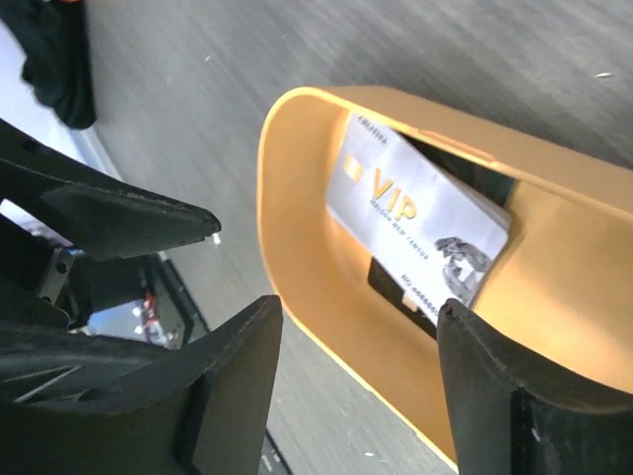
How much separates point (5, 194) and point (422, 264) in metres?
0.173

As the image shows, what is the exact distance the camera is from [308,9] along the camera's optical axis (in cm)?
21.6

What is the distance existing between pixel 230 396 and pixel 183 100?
29.4 centimetres

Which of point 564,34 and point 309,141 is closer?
point 564,34

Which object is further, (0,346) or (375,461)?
(375,461)

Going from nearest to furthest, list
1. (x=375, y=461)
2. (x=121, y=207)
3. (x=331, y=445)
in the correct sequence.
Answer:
(x=121, y=207) < (x=375, y=461) < (x=331, y=445)

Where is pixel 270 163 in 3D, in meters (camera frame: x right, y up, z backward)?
(-0.018, 0.030, -0.196)

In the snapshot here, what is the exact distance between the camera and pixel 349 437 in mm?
279

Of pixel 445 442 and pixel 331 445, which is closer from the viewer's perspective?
pixel 445 442

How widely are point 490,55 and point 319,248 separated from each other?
114mm

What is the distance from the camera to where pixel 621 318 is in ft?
0.413

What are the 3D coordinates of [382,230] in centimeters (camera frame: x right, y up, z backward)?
(2.8, 0.3, -19.4)

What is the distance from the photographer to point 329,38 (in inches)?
8.26

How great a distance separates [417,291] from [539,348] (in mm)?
52

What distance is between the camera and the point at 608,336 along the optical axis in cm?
13.0

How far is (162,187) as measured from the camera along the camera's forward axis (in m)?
0.430

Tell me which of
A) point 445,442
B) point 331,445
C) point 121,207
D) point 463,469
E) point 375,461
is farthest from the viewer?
point 331,445

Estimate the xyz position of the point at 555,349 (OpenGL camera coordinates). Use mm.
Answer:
(78, -37, -146)

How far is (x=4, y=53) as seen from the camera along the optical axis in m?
0.588

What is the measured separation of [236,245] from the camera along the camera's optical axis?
1.111 ft

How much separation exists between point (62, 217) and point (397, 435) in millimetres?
190

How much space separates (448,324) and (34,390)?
0.149 meters

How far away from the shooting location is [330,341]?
0.195 meters
